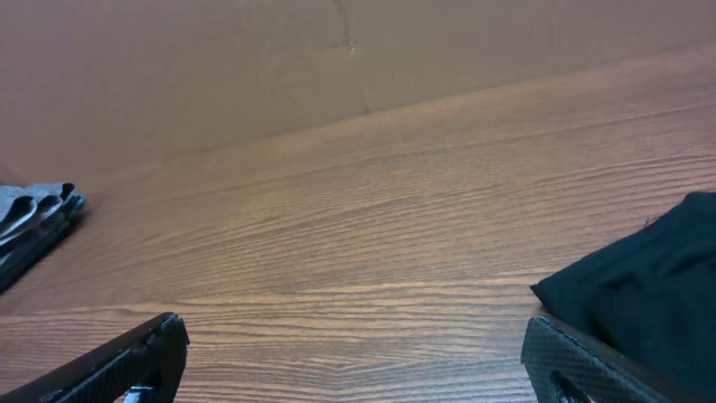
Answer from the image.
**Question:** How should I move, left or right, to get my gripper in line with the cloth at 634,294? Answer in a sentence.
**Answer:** To center on the cloth at 634,294, the arm must translate right.

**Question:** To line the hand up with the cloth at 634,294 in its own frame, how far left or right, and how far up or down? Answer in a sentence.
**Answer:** In the end effector's frame, pointing the fingers straight at the cloth at 634,294 calls for a shift of 0.183 m to the right and 0.084 m down.

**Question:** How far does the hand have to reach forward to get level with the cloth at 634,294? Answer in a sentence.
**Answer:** Depth-wise, along the approach, the cloth at 634,294 lies in front of the fingers by 0.119 m.

